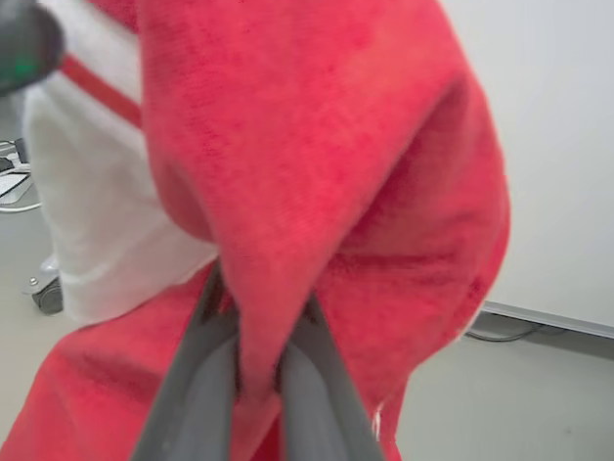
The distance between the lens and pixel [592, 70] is 49.9 centimeters.
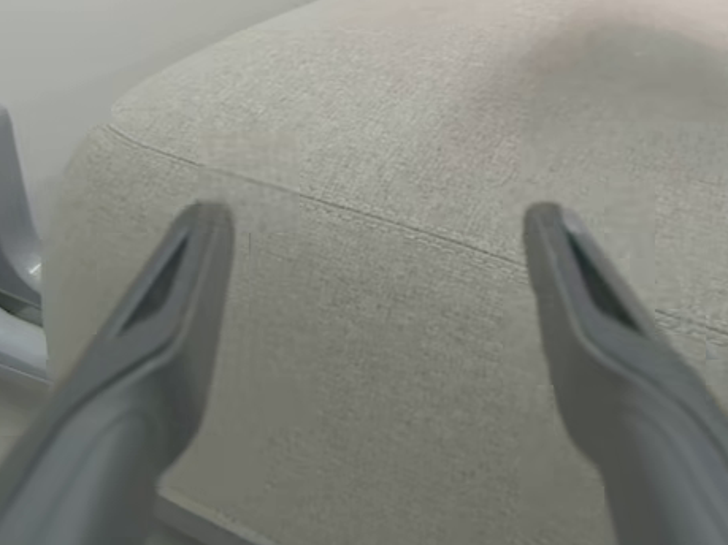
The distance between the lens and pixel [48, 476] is 7.1 centimeters.
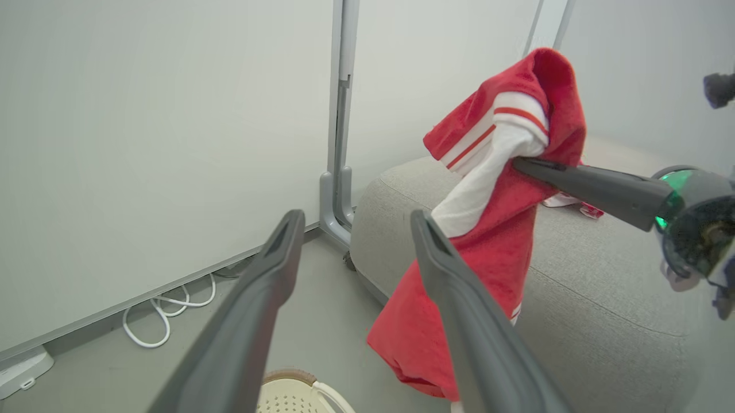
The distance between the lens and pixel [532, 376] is 5.1 centimeters.
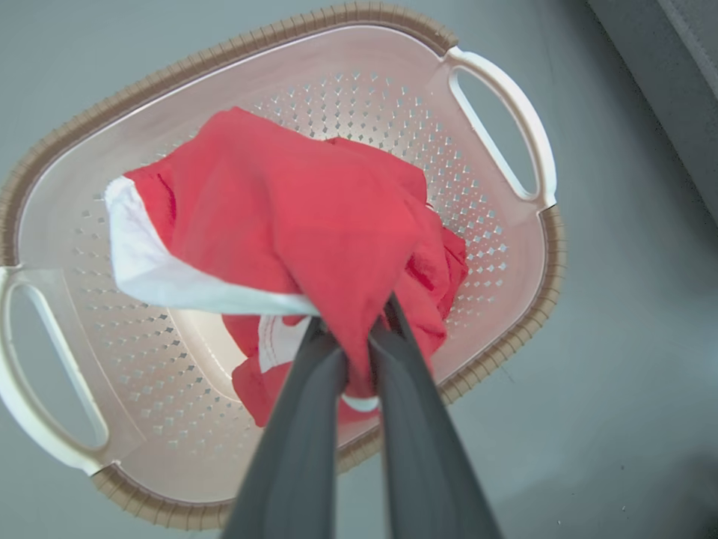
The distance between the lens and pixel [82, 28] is 36.6 centimeters.
